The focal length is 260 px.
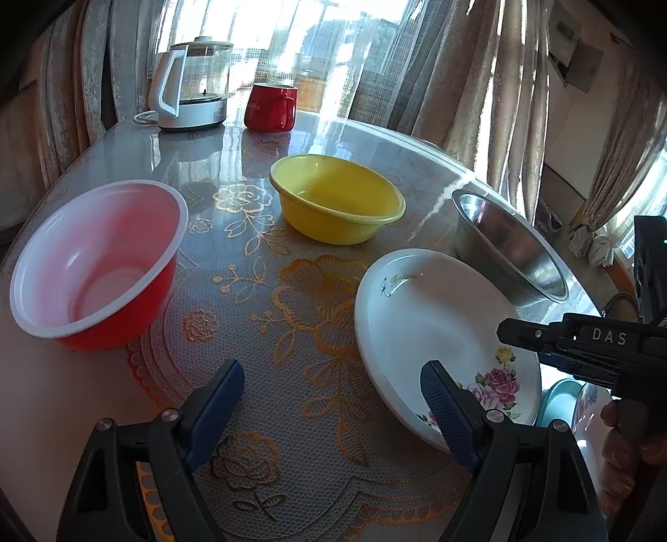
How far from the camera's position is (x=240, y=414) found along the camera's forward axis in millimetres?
108

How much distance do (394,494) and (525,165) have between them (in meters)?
1.586

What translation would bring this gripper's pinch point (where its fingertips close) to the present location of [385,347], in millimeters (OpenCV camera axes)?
(34, 0, 25)

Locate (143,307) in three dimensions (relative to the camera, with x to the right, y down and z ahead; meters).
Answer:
(-0.081, 0.007, 0.089)

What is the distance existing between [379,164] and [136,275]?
38.6cm

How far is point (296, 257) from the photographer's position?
189mm

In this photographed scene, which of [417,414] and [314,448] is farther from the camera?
[417,414]

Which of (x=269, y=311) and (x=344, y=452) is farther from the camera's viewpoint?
(x=269, y=311)

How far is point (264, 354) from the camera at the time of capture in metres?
0.134

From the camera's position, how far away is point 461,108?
73.3cm

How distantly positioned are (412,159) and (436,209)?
0.784 feet

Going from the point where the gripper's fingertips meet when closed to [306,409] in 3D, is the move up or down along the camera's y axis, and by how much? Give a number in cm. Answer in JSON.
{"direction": "down", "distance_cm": 2.5}

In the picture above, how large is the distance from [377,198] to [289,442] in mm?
214

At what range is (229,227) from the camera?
19.3cm

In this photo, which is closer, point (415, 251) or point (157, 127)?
point (415, 251)

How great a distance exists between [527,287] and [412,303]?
0.379 ft

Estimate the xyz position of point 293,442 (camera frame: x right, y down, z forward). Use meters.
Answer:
(-0.018, 0.072, 0.106)

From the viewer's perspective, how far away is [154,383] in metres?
0.103

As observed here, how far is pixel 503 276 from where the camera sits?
19.5cm

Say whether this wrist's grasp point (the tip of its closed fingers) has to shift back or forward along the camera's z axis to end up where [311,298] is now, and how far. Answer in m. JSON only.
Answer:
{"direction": "forward", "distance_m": 0.037}

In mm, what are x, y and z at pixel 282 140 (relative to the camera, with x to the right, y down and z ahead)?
(-80, -246, 362)

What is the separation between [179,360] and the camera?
116mm

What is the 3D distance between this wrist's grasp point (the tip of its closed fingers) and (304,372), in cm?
1.7

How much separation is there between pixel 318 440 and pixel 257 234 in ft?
0.506

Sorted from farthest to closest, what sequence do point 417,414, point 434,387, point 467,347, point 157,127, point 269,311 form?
point 157,127, point 467,347, point 269,311, point 417,414, point 434,387

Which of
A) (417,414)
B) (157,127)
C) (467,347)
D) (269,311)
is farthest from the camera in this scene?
(157,127)

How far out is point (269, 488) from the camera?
8.8 cm
